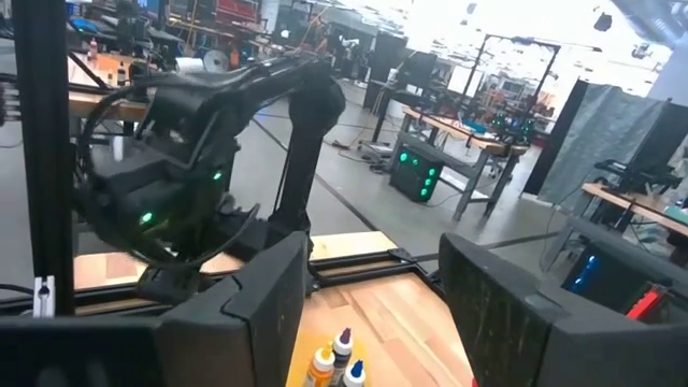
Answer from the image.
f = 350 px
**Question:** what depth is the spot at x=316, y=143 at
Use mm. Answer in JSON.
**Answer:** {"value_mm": 579}

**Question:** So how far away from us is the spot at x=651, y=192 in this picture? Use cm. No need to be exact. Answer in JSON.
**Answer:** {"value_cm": 303}

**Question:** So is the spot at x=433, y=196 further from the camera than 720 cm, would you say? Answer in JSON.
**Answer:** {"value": false}

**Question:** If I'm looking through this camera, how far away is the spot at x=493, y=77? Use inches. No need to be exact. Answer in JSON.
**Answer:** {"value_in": 172}

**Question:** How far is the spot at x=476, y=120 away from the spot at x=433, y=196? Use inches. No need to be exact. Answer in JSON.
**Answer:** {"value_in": 39}

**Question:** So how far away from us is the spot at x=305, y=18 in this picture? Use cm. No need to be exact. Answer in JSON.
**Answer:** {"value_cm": 489}

